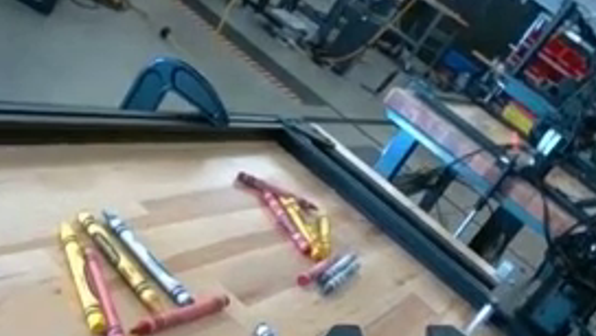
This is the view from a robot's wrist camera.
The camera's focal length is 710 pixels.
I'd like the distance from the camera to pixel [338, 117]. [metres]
about 3.912 metres
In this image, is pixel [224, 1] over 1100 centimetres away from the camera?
no
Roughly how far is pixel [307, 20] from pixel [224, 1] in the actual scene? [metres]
about 0.573 metres
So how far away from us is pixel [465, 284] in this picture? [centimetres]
about 75.9 centimetres
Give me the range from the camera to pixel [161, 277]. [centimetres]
about 44.0 centimetres
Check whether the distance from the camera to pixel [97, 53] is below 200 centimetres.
no
